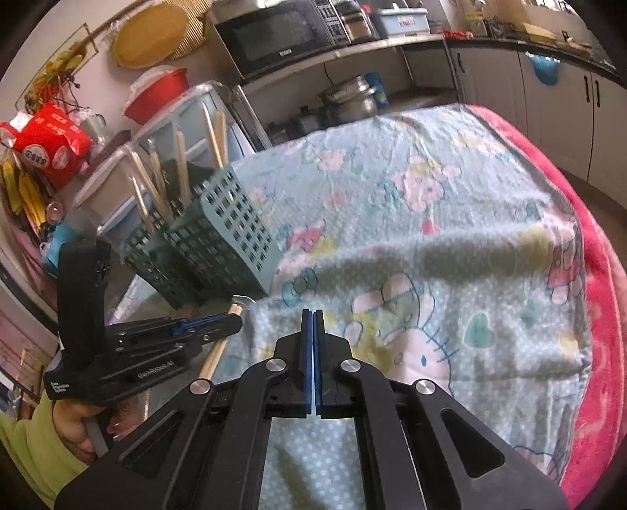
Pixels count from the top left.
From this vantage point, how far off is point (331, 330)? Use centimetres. Estimated at 18.4 centimetres.
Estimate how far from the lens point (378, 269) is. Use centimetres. 19.3 centimetres or so.
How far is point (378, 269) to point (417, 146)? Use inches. It's about 9.9 inches.
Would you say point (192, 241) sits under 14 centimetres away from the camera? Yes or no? No.
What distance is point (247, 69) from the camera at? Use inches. Roughly 23.4 inches.
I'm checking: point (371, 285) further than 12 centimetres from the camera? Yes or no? Yes.
